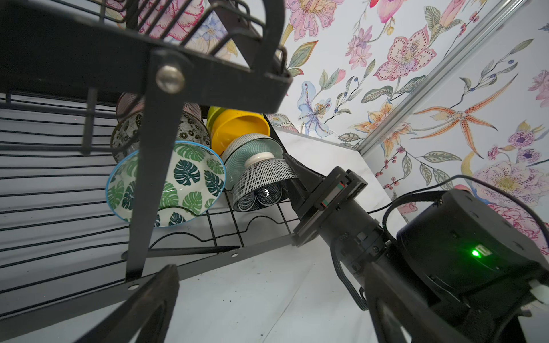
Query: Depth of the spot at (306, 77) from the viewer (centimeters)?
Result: About 53.8 centimeters from the camera.
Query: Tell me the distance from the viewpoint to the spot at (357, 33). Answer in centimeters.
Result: Depth: 48.3 centimeters.
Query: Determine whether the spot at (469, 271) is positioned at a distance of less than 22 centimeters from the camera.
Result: Yep
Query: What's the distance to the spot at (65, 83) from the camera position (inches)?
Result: It's about 2.0 inches away.
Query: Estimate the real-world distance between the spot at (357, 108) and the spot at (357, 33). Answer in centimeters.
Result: Around 23.4 centimeters.
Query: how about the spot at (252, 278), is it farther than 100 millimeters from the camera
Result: Yep
